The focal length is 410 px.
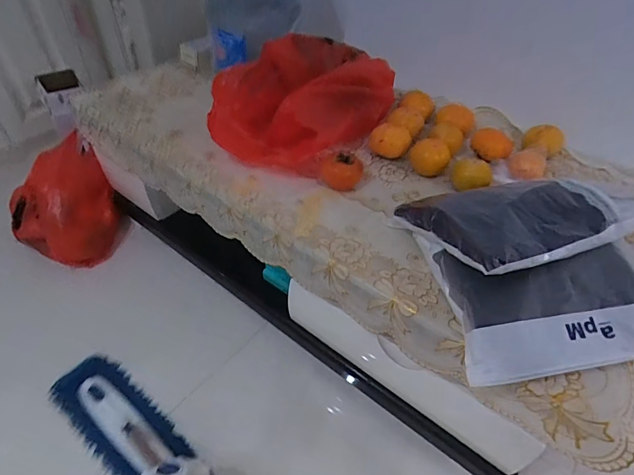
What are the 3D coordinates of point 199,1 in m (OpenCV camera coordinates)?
(-0.300, -0.607, 1.046)

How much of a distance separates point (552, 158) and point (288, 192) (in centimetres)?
65.6

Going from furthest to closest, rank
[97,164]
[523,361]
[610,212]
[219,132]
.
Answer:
1. [97,164]
2. [219,132]
3. [610,212]
4. [523,361]

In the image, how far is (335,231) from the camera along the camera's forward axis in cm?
78.2

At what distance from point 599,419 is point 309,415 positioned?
57.7cm

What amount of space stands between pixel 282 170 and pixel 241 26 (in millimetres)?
431

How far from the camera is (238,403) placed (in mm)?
958

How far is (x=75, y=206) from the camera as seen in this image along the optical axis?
1.188 m

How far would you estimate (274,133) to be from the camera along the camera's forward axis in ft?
2.785

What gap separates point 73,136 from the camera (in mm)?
1208

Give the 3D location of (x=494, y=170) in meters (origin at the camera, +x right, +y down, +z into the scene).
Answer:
(0.396, -0.150, 0.910)

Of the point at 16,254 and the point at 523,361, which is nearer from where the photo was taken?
the point at 523,361

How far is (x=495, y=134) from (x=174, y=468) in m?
0.966

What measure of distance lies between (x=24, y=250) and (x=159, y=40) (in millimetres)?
738

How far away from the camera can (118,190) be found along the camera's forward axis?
124.5 cm

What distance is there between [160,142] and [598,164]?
3.467 feet

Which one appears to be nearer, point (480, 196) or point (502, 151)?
point (480, 196)

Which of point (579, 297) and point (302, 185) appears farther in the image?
point (302, 185)

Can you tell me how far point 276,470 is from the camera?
87.4 centimetres

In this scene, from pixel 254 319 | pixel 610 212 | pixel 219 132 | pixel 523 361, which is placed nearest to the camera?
pixel 523 361

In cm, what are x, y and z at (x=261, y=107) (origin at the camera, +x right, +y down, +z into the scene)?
(-12.6, -29.6, 93.3)

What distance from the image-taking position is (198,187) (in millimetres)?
887

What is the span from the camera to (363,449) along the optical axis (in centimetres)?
91.0
